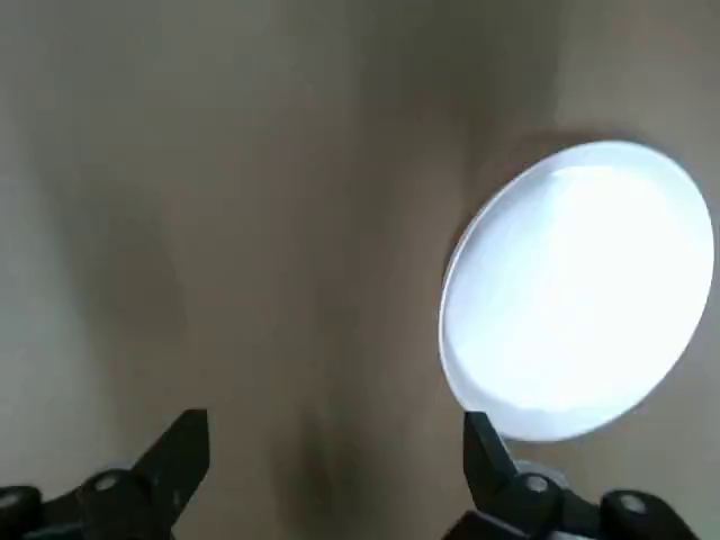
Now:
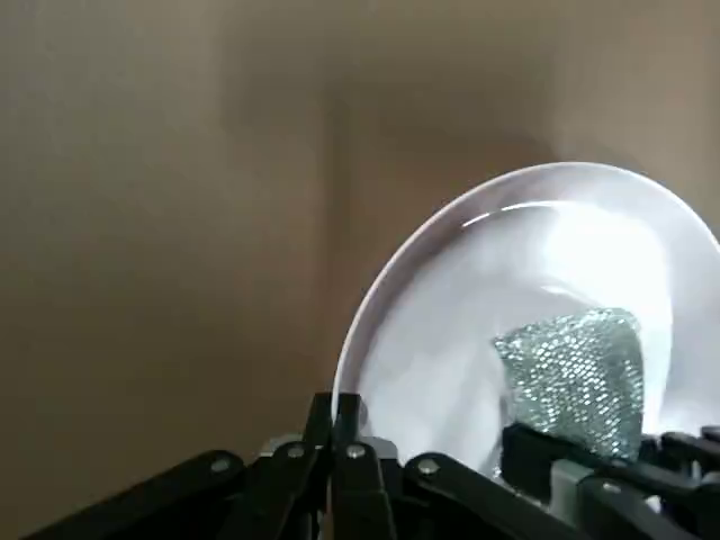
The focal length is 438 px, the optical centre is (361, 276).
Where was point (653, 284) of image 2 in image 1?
[661, 192]
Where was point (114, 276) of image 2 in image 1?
[321, 209]
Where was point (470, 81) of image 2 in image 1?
[537, 59]
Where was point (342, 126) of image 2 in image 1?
[454, 101]
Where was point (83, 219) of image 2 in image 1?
[304, 176]
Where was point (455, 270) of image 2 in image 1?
[525, 192]
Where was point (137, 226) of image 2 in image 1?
[334, 177]
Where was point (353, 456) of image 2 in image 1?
on the gripper
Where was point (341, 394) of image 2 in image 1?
on the gripper
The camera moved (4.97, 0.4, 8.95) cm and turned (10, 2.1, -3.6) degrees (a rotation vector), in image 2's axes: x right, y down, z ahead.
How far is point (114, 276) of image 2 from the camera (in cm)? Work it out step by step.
In image 1: (321, 209)
Lens distortion: small
Without the rotation = (321, 209) rotated by (-10, -2.1, 3.6) degrees = (307, 283)
Parallax in x = 307 − 114 = 193 px
Pixels from centre = 307 − 361 = -54 px
Depth = (focal length × move right − pixels from centre × move ahead) ÷ parallax = (438 × 4.97 − (-54) × 8.95) ÷ 193 = (2176.86 − (-483.3)) ÷ 193 = 2660.16 ÷ 193 = 13.8 cm
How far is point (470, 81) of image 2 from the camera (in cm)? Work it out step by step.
In image 1: (537, 59)
Lens distortion: small
Without the rotation = (537, 59) rotated by (-10, -2.1, 3.6) degrees = (518, 159)
Parallax in y = 159 − 81 = 78 px
Pixels from centre = 159 − 276 = -117 px
Depth = (focal length × move down − pixels from centre × move ahead) ÷ parallax = (438 × 0.4 − (-117) × 8.95) ÷ 78 = (175.2 − (-1047.15)) ÷ 78 = 1222.35 ÷ 78 = 15.7 cm
